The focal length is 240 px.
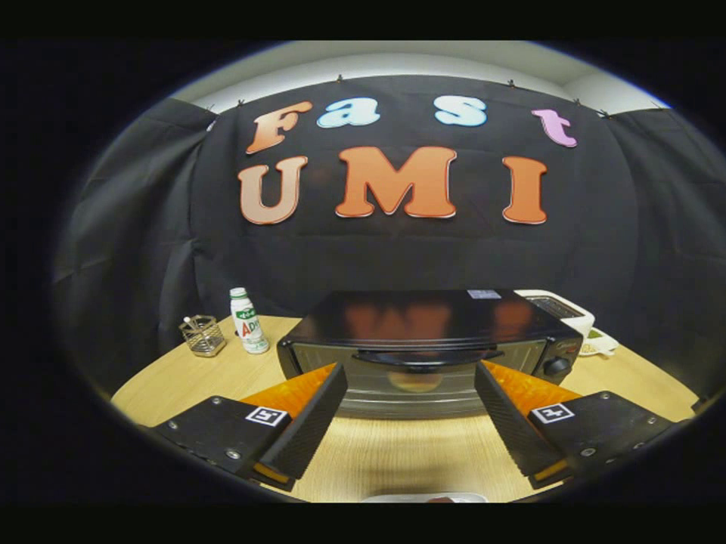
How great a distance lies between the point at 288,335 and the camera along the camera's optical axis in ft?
0.83

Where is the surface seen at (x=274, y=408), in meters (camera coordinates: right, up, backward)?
(-0.045, -0.070, -0.089)

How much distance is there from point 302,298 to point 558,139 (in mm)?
1230

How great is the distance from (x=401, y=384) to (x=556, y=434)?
23.0cm

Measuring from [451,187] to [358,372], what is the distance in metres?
0.71

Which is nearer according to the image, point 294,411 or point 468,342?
point 294,411

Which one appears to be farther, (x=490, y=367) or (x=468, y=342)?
(x=468, y=342)

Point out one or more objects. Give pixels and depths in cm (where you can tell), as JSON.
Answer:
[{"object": "wire basket", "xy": [203, 335]}, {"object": "counter", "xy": [389, 457]}, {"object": "pop-up toaster", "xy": [560, 305], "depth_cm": 36.6}, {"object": "small plate", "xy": [599, 343], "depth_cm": 35.3}, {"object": "toaster oven", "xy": [423, 343], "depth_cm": 22.3}, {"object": "upright bottle", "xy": [247, 319], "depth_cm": 50.1}]

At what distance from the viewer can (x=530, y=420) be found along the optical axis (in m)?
0.06

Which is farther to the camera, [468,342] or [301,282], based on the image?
[301,282]

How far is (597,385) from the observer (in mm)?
241

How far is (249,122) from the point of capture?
0.82 metres

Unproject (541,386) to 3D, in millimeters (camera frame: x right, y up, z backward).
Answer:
(86, -68, -84)

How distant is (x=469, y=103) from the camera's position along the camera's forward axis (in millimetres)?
621

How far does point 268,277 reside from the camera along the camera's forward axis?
3.071ft

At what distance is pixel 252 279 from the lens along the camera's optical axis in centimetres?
96.2

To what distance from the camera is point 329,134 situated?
0.76 metres

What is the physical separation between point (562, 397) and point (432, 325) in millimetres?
197
